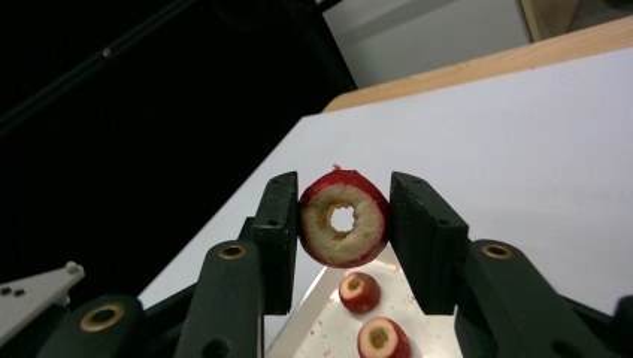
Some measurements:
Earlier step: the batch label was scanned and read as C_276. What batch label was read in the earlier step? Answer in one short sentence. The batch label was read as C_276.
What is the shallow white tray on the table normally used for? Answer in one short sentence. It is normally used for holding or carrying items.
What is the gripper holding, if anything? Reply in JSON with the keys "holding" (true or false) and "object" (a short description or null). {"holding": true, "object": "round red-skinned fruit with a hole through its middle"}
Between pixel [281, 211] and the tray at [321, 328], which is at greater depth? the tray at [321, 328]
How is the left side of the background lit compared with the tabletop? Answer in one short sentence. The left side of the background is very dark, while the tabletop is brightly lit.
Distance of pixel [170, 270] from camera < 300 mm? nope
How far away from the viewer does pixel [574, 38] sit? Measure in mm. 335 mm
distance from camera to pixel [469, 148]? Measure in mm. 295 mm
